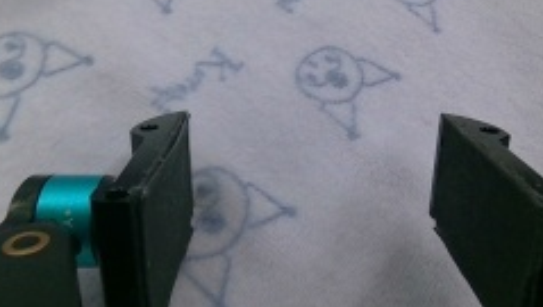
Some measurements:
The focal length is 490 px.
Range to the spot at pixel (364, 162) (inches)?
5.1 in
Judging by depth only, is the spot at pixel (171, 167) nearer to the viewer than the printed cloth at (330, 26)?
Yes
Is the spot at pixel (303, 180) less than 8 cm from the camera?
No
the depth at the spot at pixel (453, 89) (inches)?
6.0 in
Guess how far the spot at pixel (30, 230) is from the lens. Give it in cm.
6.9 cm
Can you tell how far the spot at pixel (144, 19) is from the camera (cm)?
15.0 cm
